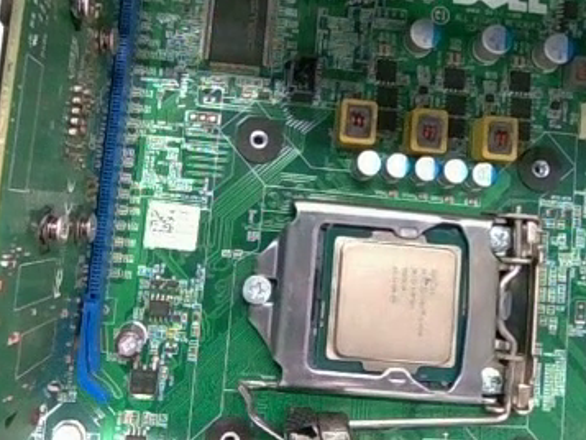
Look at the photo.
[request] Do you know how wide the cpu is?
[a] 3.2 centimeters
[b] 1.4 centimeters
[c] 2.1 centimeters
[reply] [a]
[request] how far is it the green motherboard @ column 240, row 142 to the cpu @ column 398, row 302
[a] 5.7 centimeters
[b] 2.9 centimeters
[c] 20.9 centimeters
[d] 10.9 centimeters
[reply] [a]
